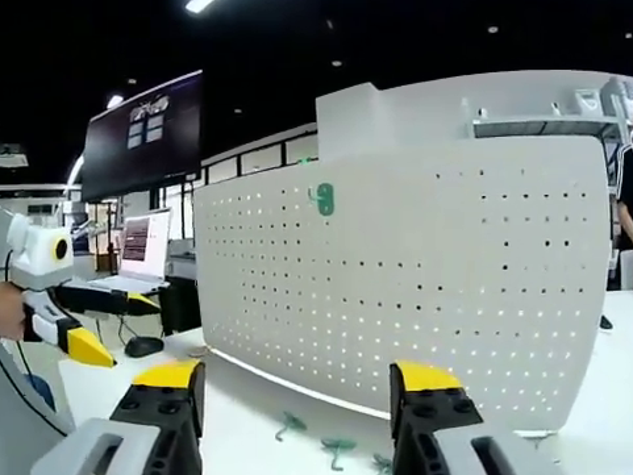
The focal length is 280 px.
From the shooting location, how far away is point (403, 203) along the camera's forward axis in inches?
12.66

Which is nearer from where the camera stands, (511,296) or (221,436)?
(511,296)

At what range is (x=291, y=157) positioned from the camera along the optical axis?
409.5 centimetres

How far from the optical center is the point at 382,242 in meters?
0.340

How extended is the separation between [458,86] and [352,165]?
9.128 ft

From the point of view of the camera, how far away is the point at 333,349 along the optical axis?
0.387 m

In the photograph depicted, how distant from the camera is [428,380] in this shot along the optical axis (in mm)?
83

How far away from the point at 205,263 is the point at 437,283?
45.5 centimetres

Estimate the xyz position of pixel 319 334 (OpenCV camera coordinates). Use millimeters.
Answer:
(6, 146, 401)

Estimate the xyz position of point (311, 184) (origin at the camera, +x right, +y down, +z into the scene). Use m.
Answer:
(-0.007, -0.075, 0.394)

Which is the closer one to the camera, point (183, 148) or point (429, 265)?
point (429, 265)

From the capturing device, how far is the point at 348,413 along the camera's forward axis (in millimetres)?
359

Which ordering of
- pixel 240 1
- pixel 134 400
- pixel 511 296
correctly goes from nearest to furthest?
pixel 134 400 < pixel 511 296 < pixel 240 1

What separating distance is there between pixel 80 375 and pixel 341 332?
52.4 centimetres

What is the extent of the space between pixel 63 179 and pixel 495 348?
6.635 meters

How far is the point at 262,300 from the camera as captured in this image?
1.523 ft

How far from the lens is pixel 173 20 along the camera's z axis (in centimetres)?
164.7

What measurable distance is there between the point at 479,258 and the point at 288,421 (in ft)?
1.100

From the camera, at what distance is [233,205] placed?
0.494 metres

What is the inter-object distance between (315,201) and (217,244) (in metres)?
0.245

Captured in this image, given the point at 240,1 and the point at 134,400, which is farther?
the point at 240,1

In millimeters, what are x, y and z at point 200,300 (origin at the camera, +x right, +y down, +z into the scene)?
(-261, 145, 583)

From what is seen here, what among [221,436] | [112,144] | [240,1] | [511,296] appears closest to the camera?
[511,296]
